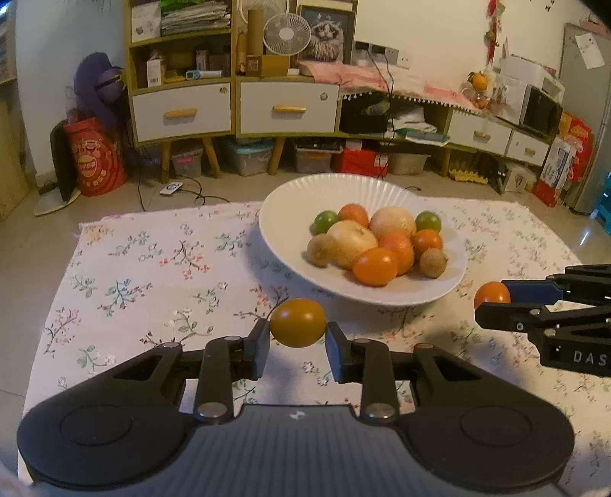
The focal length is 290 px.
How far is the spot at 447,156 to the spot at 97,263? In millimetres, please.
approx. 1448 mm

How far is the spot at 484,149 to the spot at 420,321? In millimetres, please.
approx. 1396 mm

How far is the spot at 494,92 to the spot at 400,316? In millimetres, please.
approx. 1677 mm

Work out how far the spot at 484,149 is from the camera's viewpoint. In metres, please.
approx. 1.142 m

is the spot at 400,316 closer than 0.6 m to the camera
yes

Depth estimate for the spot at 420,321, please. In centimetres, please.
approx. 23.4 cm

